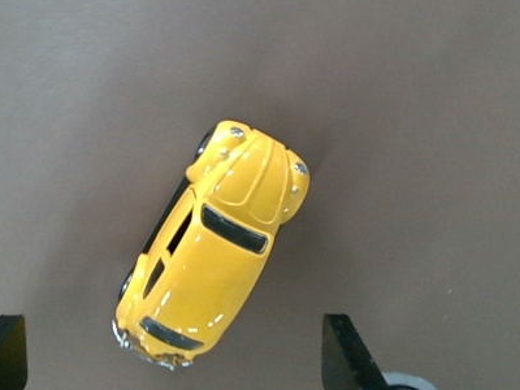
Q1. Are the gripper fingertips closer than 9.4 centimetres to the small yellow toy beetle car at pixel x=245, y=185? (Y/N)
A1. Y.

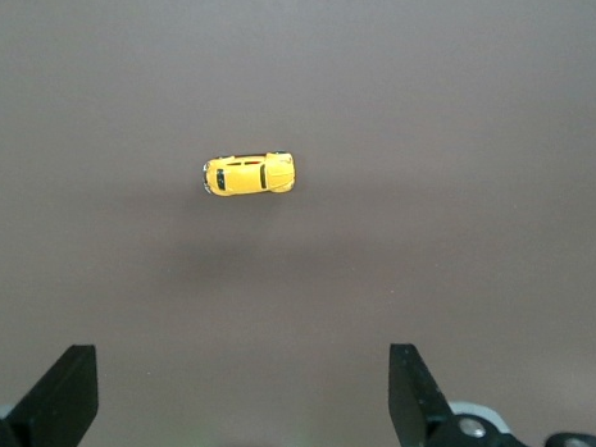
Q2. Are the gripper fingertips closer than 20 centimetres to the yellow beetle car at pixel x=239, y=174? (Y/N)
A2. N.

